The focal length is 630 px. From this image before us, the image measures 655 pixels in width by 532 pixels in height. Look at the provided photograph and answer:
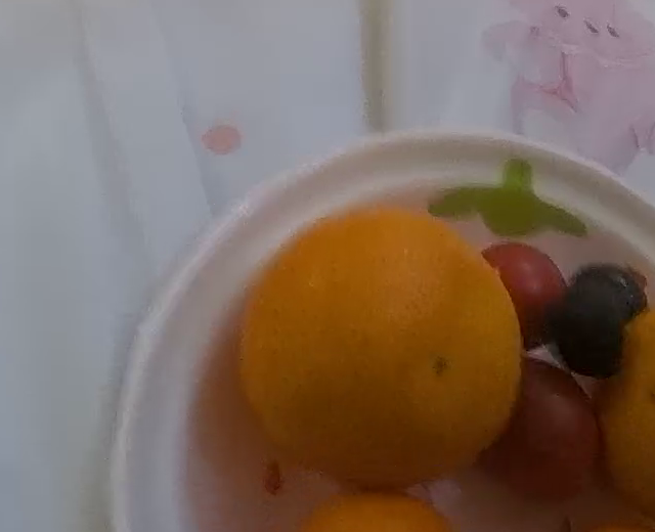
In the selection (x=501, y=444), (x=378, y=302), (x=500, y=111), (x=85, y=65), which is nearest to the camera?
(x=378, y=302)

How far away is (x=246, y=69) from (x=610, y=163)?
125 mm

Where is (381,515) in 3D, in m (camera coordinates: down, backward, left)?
(0.050, -0.121, -0.011)

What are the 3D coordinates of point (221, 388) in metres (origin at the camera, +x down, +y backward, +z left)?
(0.029, -0.147, 0.025)

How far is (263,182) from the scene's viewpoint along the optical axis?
0.589ft

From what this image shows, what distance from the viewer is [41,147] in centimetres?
16.9

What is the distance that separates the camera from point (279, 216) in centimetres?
16.0

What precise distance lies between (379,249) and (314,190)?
46 millimetres

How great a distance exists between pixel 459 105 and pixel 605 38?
3.39 inches

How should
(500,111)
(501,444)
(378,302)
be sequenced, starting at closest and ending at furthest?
1. (378,302)
2. (501,444)
3. (500,111)

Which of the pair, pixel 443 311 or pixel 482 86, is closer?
pixel 443 311

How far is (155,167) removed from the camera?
0.174 metres

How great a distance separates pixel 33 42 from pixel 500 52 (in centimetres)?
16.1

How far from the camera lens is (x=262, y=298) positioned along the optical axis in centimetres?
13.0

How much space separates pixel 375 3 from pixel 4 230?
0.476ft

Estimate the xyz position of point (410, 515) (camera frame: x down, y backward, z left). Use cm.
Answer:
(5.1, -12.1, -1.7)

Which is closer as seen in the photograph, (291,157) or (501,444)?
(501,444)

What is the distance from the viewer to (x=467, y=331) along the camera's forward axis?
12.3 cm

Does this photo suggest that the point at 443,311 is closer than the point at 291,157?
Yes

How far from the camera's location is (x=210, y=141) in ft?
0.598

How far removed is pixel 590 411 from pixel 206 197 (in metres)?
0.117

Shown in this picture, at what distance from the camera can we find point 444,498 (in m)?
0.155

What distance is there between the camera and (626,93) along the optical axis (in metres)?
0.219
